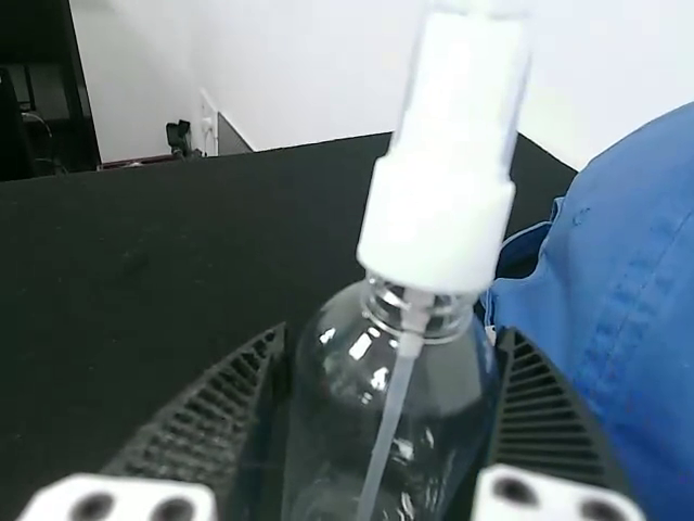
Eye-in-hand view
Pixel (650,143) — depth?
Close to 160 mm.

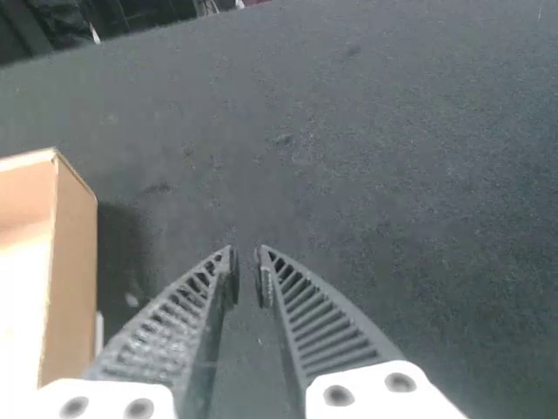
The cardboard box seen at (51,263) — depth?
Close to 186 mm.

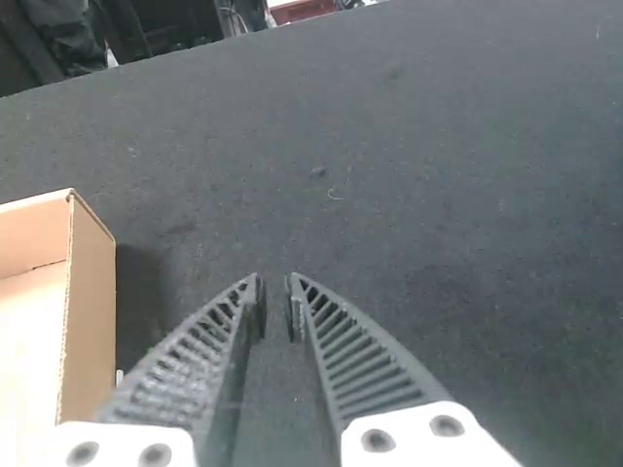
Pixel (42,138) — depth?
Close to 346 mm.

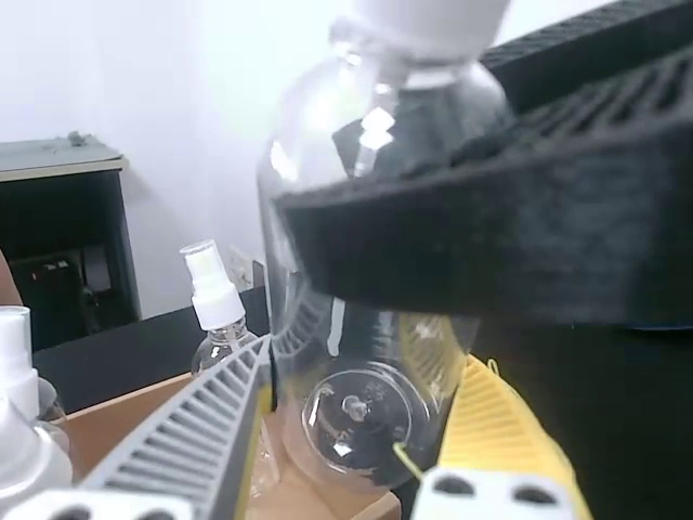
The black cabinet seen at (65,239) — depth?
Close to 1675 mm.

